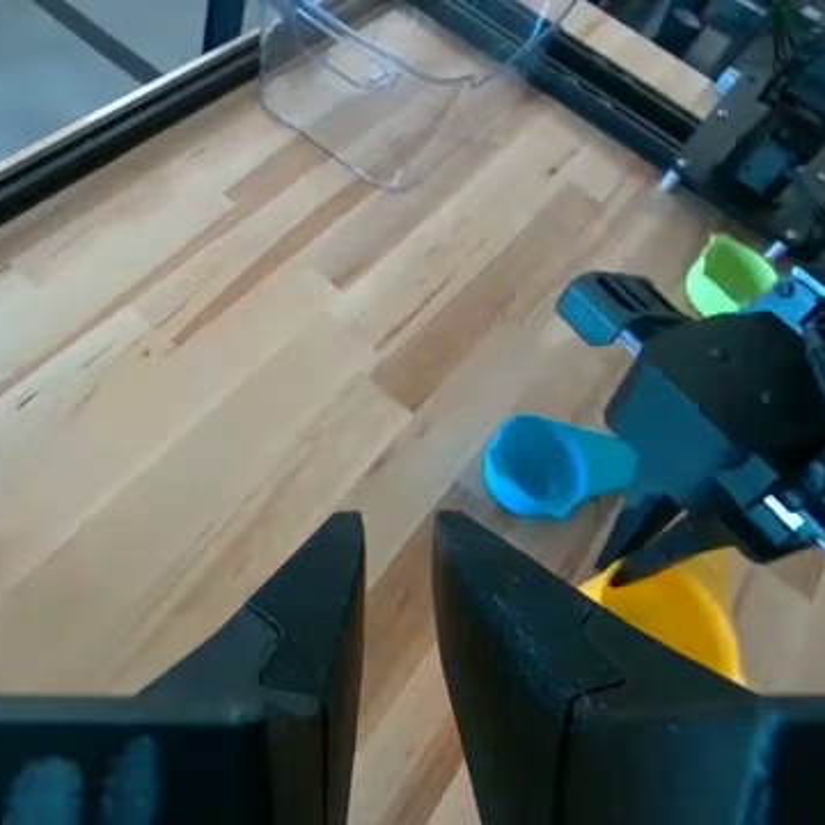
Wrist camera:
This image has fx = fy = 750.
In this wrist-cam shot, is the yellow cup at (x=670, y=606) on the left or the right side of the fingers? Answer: right
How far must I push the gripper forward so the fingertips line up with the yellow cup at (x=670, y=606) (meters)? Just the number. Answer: 0.203
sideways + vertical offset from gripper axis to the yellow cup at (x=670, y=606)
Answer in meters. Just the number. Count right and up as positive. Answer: 0.147, -0.148
